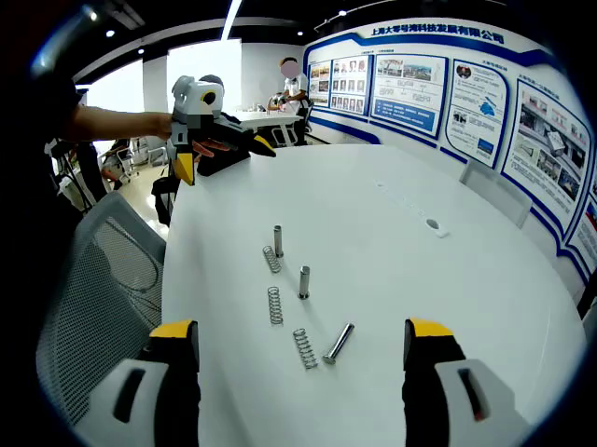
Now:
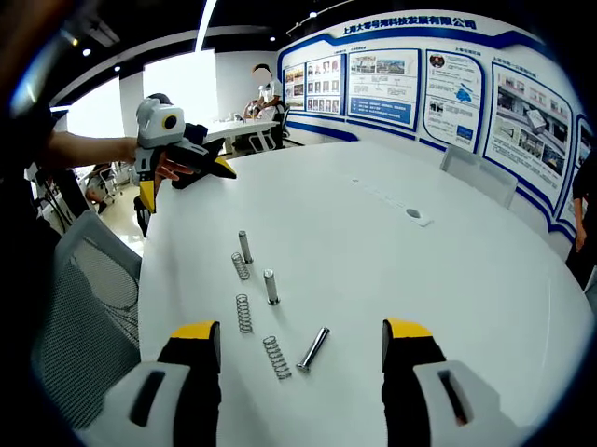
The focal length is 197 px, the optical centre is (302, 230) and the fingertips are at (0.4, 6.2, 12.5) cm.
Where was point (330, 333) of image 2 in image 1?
[354, 329]
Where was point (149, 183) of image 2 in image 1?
[188, 156]
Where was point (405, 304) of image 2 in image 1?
[423, 307]
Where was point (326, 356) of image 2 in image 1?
[349, 350]
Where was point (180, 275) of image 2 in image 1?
[207, 262]
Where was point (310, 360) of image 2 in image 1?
[336, 353]
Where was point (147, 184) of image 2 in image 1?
[186, 157]
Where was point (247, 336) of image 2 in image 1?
[278, 327]
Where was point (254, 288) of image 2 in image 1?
[285, 281]
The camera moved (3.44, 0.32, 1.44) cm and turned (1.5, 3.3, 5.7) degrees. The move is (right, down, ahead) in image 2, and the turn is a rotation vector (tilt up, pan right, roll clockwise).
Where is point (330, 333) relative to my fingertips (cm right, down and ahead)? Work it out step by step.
In image 1: (354, 329)
Lens distortion: too large to triangulate
Depth by eye ≈ 21.0 cm
Right of the camera ≈ 3.4 cm
Down from the camera ≈ 12.3 cm
Offset = (right, down, depth) − fingertips = (3.4, 12.3, 21.0) − (0.4, 6.2, 12.5) = (3.0, 6.1, 8.5) cm
If I closed now, would that point be between the fingertips? no
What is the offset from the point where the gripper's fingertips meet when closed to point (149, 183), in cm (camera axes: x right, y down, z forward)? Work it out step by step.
In image 1: (188, 156)
Lens distortion: too large to triangulate
Depth by eye ≈ 19.5 cm
Right of the camera ≈ -19.9 cm
Down from the camera ≈ -6.1 cm
Offset = (right, down, depth) − fingertips = (-19.9, -6.1, 19.5) − (0.4, 6.2, 12.5) = (-20.3, -12.3, 7.0) cm
If I closed now, would that point be between the fingertips? no
